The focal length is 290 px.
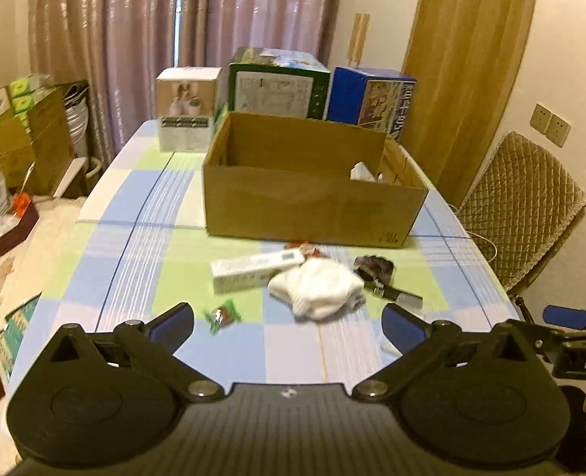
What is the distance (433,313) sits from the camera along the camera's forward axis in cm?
40.3

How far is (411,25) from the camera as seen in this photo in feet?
2.067

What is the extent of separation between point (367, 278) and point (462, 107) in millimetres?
821

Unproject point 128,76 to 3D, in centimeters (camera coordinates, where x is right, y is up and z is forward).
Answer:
(-92.7, 91.6, 125.3)

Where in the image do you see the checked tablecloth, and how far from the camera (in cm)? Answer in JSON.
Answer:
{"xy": [149, 222], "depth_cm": 45.7}

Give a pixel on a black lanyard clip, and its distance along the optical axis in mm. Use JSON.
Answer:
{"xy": [396, 292], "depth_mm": 413}

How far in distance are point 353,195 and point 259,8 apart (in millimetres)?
1337

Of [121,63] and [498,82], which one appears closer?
[498,82]

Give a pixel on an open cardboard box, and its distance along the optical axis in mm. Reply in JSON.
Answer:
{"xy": [311, 206], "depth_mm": 422}

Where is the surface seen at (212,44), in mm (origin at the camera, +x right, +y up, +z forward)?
(-422, 1026, 1242)

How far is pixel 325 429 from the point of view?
4.8cm

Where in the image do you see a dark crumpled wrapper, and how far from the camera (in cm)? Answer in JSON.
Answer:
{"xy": [373, 266], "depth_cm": 41.0}

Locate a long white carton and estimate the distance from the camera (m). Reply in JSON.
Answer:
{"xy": [254, 270], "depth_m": 0.373}

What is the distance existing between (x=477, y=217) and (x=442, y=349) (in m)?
1.116

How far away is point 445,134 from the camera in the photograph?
893 millimetres

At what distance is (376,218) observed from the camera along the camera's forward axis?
445 mm

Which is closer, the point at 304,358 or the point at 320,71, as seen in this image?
the point at 304,358

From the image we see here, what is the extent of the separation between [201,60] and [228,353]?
150.7 cm

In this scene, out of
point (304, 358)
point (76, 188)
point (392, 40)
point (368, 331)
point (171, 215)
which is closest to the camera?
point (304, 358)

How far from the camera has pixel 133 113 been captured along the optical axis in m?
1.409

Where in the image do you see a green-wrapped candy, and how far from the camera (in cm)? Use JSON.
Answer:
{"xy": [221, 314], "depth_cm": 34.0}

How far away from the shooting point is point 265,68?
494 mm

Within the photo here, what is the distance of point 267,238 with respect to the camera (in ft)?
1.530
